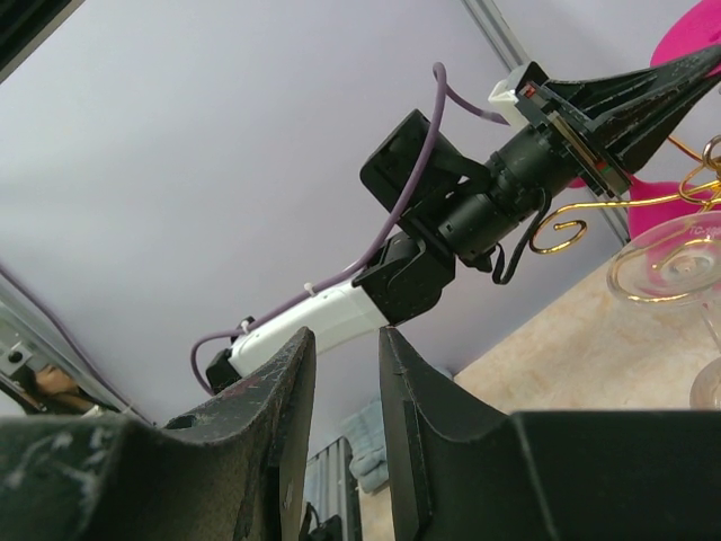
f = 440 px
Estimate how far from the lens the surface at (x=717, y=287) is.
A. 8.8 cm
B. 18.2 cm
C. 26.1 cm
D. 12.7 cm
B
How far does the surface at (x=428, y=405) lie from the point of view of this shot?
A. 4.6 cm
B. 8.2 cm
B
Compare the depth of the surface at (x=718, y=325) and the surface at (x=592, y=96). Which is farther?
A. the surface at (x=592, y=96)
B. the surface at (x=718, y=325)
A
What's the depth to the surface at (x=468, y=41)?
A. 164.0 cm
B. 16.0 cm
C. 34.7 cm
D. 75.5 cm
D
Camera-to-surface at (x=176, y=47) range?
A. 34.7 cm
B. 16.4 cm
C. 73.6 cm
C
